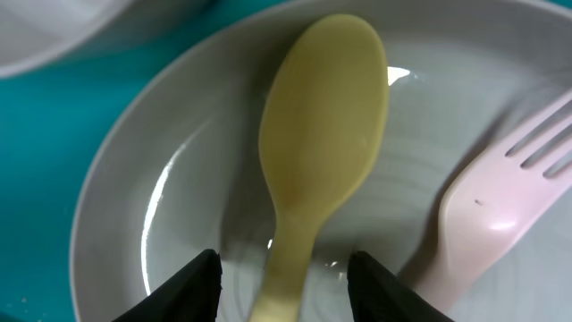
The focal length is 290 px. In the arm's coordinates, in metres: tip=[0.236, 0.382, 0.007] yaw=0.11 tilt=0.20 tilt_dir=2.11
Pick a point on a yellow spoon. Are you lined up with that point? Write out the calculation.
Yellow spoon: at (324, 115)
Where the gripper would land: (283, 265)
Offset right in the image ≈ 0.011 m
Offset up in the image ≈ 0.049 m
Image right, in the arm's axes = (cos(yaw), sin(yaw)) = (cos(0.11), sin(0.11)) = (0.994, 0.110)
Image up, in the arm's axes = (-sin(yaw), cos(yaw)) = (-0.110, 0.994)
Move = offset right × image right + offset up × image up = 0.011 × (0.994, 0.110) + 0.049 × (-0.110, 0.994) = (0.006, 0.050) m
Target = tip + move = (0.236, 0.382) + (0.006, 0.050) = (0.242, 0.432) m
Length of the move = √(0.006² + 0.050²) = 0.050 m
Lined up (within 0.02 m)? 0.050 ≥ 0.02, so no
